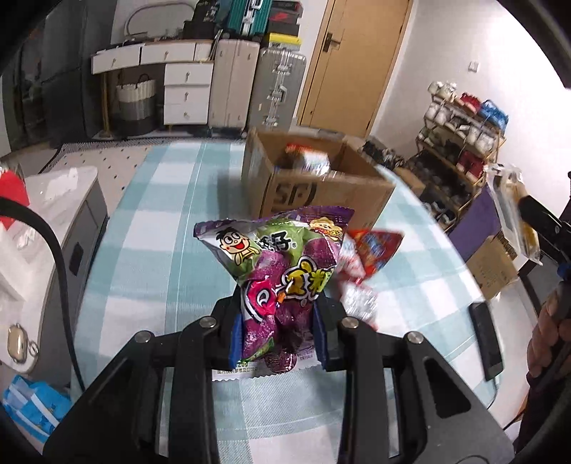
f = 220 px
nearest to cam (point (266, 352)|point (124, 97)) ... point (266, 352)
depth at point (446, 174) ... 1.61 metres
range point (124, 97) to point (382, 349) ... 2.27 metres
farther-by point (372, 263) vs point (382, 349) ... 0.25 metres
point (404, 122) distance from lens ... 2.34 metres
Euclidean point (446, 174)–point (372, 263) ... 2.01 metres
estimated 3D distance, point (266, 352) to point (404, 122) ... 3.15 metres
